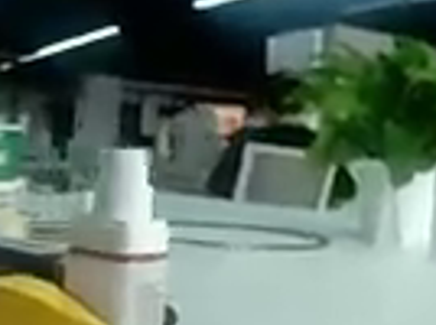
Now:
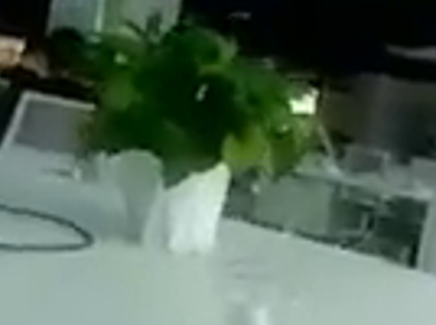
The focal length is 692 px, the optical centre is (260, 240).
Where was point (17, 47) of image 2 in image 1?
[238, 113]
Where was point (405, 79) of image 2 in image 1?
out of view
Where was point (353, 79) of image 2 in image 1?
out of view
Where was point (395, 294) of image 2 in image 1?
out of view
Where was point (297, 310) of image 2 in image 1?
out of view
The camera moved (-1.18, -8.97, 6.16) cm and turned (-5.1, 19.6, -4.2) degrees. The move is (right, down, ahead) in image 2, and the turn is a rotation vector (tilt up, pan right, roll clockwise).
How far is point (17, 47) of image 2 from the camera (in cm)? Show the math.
Match in image 1: (238, 113)
Lens distortion: too large to triangulate
Depth ≈ 479.3 cm
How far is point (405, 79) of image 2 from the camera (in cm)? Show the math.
Match in image 1: out of view, so can't triangulate
Depth ≈ 496.4 cm
